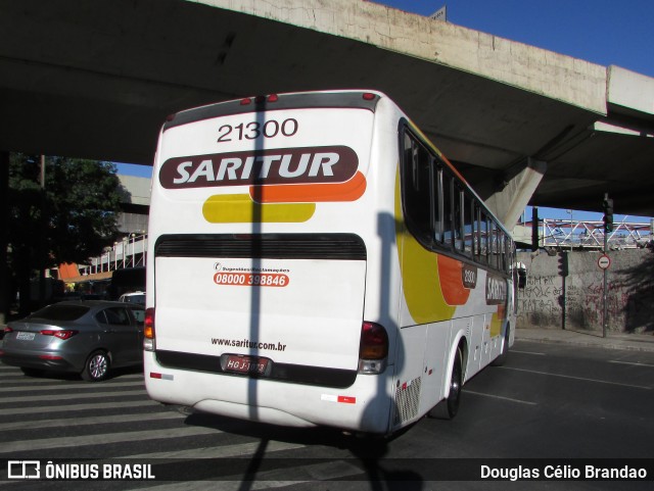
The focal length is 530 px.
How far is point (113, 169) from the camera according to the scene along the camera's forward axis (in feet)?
97.1

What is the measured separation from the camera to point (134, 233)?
55.8 meters

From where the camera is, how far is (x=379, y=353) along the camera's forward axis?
4.50m

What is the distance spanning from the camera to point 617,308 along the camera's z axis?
21688 mm

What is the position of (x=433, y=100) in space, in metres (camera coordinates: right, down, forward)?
(3.62, -4.92, 17.95)

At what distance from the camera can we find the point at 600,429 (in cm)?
694

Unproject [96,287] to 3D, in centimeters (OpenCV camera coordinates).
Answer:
(-2250, 409, 5172)

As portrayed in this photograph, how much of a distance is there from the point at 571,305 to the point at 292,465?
2101 cm

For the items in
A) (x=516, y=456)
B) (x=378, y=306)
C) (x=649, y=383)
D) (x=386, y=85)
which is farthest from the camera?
(x=386, y=85)

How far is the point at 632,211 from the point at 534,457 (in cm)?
4214

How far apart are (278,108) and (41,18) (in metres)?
10.4

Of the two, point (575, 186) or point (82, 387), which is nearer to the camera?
point (82, 387)

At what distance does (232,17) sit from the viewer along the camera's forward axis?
43.2 feet

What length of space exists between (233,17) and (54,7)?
4.10 m

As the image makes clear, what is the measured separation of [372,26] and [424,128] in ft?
18.9

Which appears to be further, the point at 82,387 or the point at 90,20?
the point at 90,20

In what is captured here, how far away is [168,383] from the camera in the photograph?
531 centimetres

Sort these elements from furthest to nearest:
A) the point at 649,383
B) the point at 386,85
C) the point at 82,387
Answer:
1. the point at 386,85
2. the point at 649,383
3. the point at 82,387

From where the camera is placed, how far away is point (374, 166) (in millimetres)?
4680

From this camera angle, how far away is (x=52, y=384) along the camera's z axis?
30.6ft

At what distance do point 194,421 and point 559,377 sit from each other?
26.2 ft

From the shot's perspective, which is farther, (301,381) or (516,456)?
(516,456)

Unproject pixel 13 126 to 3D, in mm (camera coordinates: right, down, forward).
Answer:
(-10772, -4112, 18219)
